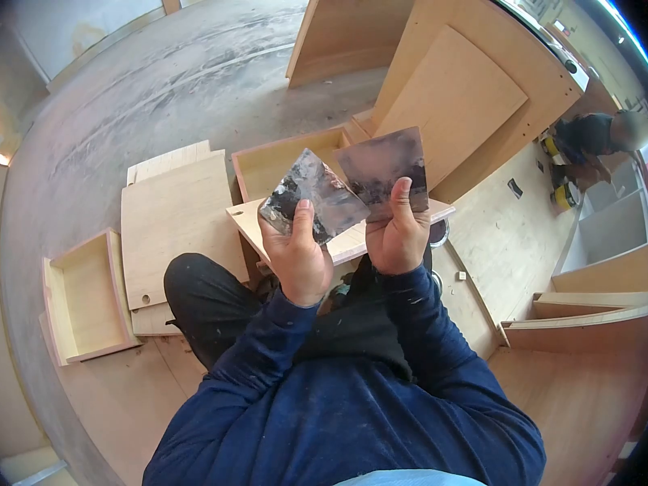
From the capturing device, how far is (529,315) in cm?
88.2

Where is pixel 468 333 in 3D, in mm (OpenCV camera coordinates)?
(629, 386, 898)

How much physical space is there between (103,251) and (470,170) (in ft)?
4.177

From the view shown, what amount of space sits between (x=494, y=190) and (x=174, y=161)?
4.679 ft

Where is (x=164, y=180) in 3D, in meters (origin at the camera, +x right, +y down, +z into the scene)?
(-0.566, -0.223, 0.740)

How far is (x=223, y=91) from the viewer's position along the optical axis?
3.212 ft

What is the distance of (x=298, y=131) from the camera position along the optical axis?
39.65 inches

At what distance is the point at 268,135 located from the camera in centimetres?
96.9

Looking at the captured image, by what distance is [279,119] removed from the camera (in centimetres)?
101.2

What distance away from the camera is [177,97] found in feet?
3.088

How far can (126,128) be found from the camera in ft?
2.804

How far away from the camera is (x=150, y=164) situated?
2.474 ft

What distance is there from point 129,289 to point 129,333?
5.93 inches

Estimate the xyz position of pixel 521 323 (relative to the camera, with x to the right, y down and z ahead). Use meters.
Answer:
(0.750, 0.299, 0.685)

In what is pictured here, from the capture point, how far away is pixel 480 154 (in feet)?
2.026
